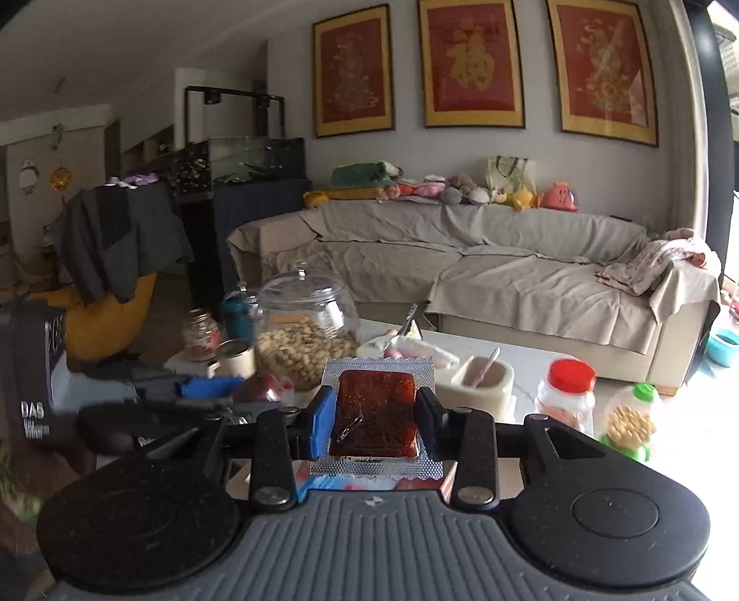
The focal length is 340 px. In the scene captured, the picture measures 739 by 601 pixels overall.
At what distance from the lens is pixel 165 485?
0.051m

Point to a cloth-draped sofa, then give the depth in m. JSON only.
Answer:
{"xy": [485, 272], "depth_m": 1.569}

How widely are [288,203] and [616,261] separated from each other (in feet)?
7.341

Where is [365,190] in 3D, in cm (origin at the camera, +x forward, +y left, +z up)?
(227.2, 5.3, 86.0)

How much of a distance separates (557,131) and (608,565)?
7.752 ft

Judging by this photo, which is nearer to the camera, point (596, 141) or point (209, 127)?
point (596, 141)

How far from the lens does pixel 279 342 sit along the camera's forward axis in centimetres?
80.7

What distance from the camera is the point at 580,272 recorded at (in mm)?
1492

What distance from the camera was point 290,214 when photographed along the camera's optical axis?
2.318 meters

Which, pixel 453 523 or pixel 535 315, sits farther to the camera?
pixel 535 315

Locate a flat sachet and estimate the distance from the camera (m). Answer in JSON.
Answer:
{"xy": [377, 413], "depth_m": 0.122}

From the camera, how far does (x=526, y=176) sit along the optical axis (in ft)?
6.056

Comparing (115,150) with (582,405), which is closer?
(582,405)

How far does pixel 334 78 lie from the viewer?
222.8 centimetres

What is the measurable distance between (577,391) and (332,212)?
7.437ft

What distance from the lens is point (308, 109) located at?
95.41 inches

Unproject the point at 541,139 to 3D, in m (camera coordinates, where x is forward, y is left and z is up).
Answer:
(1.794, -1.065, 1.117)

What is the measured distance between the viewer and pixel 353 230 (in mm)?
2353

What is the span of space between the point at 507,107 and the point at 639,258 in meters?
1.252
